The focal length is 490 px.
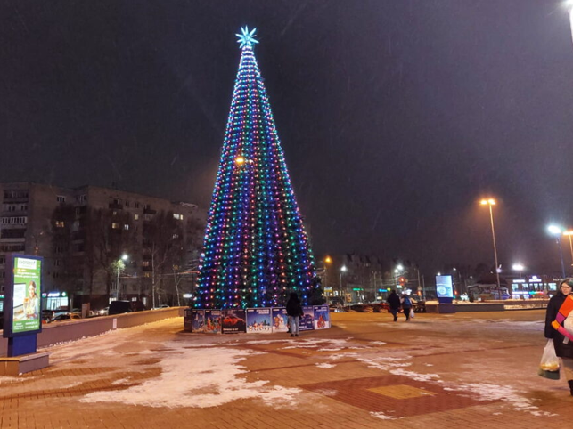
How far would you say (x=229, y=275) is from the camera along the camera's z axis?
22955 mm

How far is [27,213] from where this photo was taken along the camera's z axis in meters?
70.7

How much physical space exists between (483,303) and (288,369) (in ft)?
101

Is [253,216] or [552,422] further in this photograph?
[253,216]

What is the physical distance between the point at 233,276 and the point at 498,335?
1106 centimetres

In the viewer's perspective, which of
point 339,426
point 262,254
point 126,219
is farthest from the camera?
point 126,219

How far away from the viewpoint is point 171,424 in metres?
6.20

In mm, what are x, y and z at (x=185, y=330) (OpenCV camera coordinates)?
(-4620, 5333, 22125)

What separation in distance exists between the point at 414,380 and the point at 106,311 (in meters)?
44.9

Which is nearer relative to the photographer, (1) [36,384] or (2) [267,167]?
(1) [36,384]

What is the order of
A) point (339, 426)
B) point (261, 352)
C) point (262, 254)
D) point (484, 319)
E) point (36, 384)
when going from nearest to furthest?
point (339, 426) < point (36, 384) < point (261, 352) < point (262, 254) < point (484, 319)

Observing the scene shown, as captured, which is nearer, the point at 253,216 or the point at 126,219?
the point at 253,216

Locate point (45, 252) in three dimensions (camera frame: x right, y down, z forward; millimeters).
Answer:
(-36737, 5824, 71403)

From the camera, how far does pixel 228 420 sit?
6.45 m

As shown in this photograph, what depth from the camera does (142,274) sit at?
7435 centimetres

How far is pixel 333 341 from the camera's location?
54.4 feet

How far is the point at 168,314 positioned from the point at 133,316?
8.79 metres

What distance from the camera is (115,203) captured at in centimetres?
7673

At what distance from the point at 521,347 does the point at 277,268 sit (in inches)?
444

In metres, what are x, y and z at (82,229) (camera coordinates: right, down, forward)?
(-30.39, 2.21, 70.15)

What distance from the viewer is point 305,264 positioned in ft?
77.6

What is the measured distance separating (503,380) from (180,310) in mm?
33890

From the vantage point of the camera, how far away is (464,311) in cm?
3599
